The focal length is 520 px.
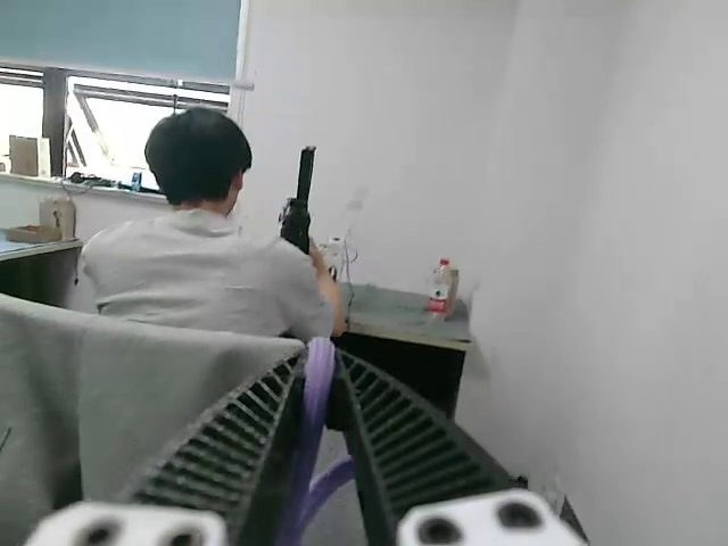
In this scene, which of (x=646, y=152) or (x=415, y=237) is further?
(x=415, y=237)

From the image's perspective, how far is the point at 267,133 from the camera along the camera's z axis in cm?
191.3

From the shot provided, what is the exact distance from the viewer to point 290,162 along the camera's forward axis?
6.258ft

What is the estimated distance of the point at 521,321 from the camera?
65.01 inches

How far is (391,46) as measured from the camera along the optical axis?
70.20 inches

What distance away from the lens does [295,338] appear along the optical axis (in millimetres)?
1015

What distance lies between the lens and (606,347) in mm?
1266

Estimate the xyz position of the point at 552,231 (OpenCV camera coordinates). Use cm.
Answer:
(60.4, -11.2, 158.8)

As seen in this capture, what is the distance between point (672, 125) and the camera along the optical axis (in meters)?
1.099

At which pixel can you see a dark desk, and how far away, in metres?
[393,311], 1.729 metres

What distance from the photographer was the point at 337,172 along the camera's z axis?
187.4 centimetres

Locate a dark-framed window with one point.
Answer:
(68, 120)

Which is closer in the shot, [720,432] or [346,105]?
[720,432]

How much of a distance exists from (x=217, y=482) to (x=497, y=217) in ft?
5.370

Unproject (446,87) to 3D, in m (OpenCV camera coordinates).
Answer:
(0.307, -0.617, 1.756)

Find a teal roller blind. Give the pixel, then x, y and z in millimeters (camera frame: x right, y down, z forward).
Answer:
[115, 34], at (-908, -879, 1943)

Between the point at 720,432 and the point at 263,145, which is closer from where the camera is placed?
the point at 720,432

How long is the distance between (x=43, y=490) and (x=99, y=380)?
17.7cm

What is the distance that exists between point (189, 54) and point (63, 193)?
69.5cm

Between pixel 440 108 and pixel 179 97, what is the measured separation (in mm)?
975
